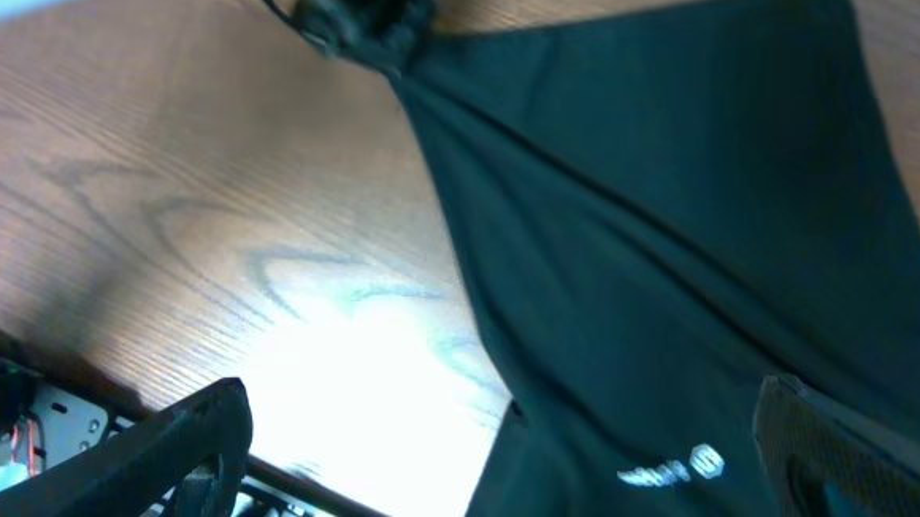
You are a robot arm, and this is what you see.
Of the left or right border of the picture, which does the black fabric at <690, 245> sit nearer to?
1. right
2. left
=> 1
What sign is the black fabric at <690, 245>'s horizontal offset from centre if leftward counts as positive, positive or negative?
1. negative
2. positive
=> 1
